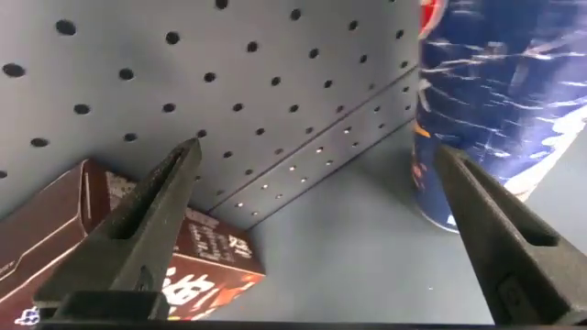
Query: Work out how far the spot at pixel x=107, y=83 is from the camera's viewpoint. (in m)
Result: 0.123 m
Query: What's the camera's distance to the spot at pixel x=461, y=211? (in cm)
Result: 10.5 cm
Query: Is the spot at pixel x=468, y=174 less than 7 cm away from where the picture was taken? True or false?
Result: false
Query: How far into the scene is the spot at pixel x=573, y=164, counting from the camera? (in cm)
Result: 19.0 cm
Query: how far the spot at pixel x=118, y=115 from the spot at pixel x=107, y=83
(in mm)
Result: 17 mm
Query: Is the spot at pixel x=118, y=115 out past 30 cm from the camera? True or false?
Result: false
